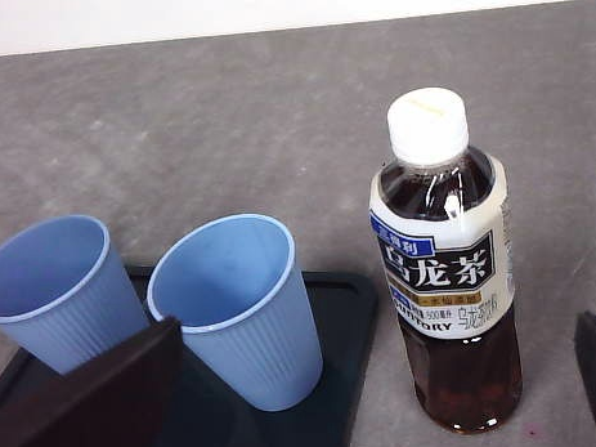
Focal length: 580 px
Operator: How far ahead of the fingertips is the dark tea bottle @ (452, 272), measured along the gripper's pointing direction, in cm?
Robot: about 11cm
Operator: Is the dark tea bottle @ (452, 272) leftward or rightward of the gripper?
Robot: right
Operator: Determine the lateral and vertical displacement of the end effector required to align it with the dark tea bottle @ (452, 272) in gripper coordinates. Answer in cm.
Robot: 3cm to the right, 4cm down
